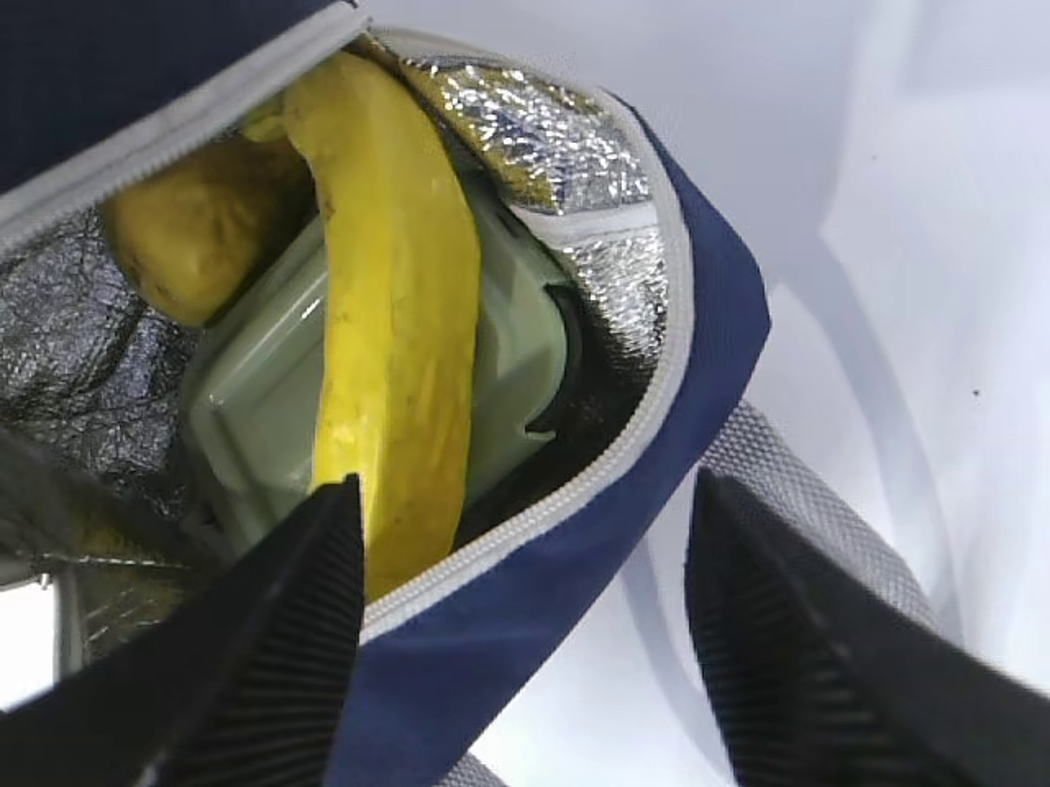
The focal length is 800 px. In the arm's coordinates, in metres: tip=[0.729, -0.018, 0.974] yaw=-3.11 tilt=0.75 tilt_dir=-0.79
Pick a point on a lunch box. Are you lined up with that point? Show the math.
Lunch box: pixel (517, 351)
Going straight down, the gripper lands at: (777, 484)
Offset right in the image ≈ -0.052 m
Offset up in the image ≈ 0.039 m
Image right, in the arm's axes = (cos(yaw), sin(yaw)) = (cos(-3.11), sin(-3.11)) = (-1.000, -0.032)
Image up, in the arm's axes = (-sin(yaw), cos(yaw)) = (0.032, -1.000)
Move = offset right * image right + offset up * image up = -0.052 * (-1.000, -0.032) + 0.039 * (0.032, -1.000) = (0.053, -0.037) m
Target = tip + move = (0.729, -0.018) + (0.053, -0.037) = (0.782, -0.055) m
Length of the move = sqrt(0.053^2 + (-0.037)^2) = 0.065 m
Lined up (within 0.02 m)? 0.065 >= 0.02, so no
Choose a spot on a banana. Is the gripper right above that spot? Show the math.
Banana: pixel (396, 313)
Going straight down, the gripper lands at: (777, 484)
Offset right in the image ≈ -0.064 m
Offset up in the image ≈ 0.045 m
Image right, in the arm's axes = (cos(yaw), sin(yaw)) = (cos(-3.11), sin(-3.11)) = (-1.000, -0.032)
Image up, in the arm's axes = (-sin(yaw), cos(yaw)) = (0.032, -1.000)
Move = offset right * image right + offset up * image up = -0.064 * (-1.000, -0.032) + 0.045 * (0.032, -1.000) = (0.065, -0.043) m
Target = tip + move = (0.729, -0.018) + (0.065, -0.043) = (0.794, -0.061) m
Length of the move = sqrt(0.065^2 + (-0.043)^2) = 0.078 m
Lined up (within 0.02 m)? 0.078 >= 0.02, so no
